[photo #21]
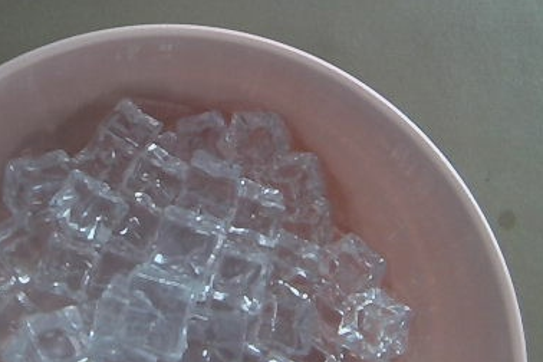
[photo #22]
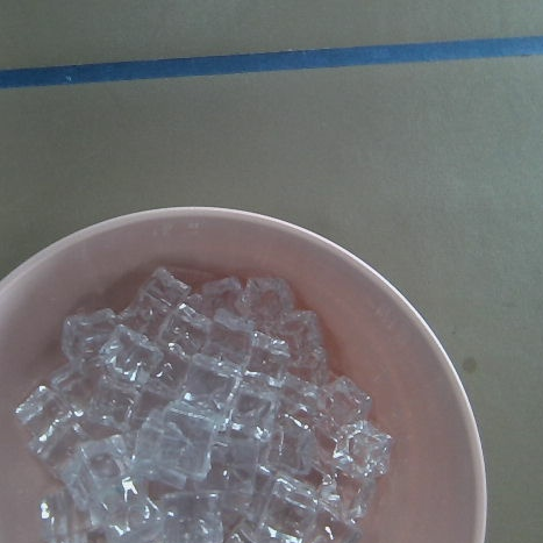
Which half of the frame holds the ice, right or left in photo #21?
left
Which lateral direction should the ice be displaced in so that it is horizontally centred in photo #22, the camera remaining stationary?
right
